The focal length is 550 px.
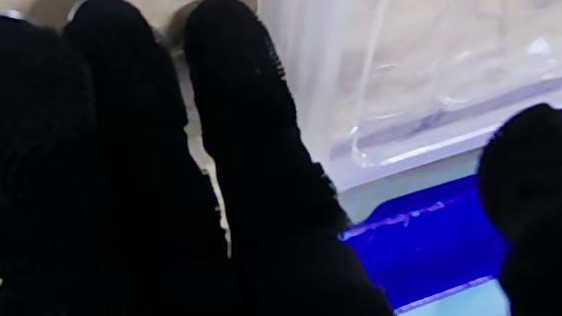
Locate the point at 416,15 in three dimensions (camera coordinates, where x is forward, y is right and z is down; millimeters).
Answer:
(142, 34, -36)

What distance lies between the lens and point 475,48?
16.6 centimetres

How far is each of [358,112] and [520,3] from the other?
0.171 feet

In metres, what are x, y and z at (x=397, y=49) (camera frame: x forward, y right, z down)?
(0.151, 0.030, -0.029)

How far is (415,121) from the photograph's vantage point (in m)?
0.188

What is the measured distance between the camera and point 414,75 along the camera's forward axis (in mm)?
164

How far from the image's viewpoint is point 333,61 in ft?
0.470

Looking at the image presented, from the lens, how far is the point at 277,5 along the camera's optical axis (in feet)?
0.389

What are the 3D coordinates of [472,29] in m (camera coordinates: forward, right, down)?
(0.158, 0.052, -0.036)

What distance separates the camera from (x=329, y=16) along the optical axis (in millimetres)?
129

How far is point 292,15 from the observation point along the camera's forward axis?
123 millimetres

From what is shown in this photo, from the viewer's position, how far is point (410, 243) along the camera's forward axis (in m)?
0.191

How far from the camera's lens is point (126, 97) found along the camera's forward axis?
0.093m
